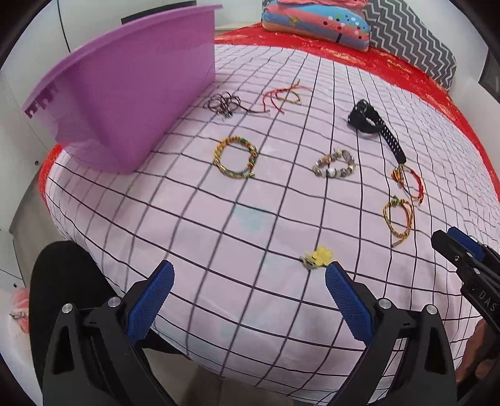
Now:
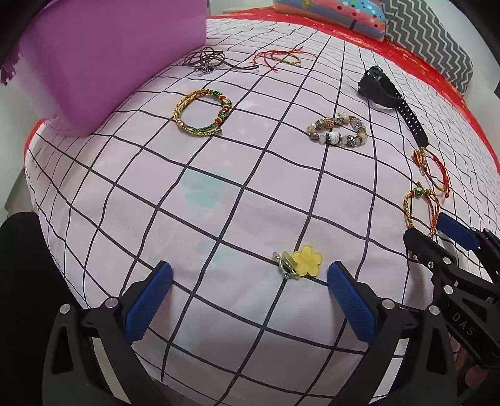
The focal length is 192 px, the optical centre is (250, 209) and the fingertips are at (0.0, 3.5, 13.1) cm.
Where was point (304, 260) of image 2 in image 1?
[320, 255]
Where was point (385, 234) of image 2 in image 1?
[372, 234]
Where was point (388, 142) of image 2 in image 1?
[372, 167]
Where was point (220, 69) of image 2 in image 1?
[238, 113]
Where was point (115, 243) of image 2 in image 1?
[187, 260]
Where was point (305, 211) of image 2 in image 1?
[318, 226]
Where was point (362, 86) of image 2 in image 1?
[351, 119]
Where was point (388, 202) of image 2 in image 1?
[372, 213]
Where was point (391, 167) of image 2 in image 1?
[373, 187]
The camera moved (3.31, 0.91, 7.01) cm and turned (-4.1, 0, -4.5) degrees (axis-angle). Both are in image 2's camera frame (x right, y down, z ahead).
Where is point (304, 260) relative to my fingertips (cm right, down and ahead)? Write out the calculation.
In image 1: (320, 255)
Lens distortion: too large to triangulate
Estimated depth: about 10.9 cm
Right of the camera: about 3.3 cm
Down from the camera: about 3.1 cm
Offset = (right, down, depth) - fingertips = (3.3, 3.1, 10.9) - (0.0, 3.5, 13.1) = (3.3, -0.4, -2.2) cm
Between the fingers? maybe
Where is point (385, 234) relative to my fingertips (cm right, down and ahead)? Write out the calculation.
In image 1: (372, 234)
Lens distortion: too large to triangulate
Estimated depth: about 11.5 cm
Right of the camera: about 10.0 cm
Down from the camera: about 1.8 cm
Offset = (right, down, depth) - fingertips = (10.0, 1.8, 11.5) - (0.0, 3.5, 13.1) = (10.0, -1.7, -1.6) cm
Between the fingers? no
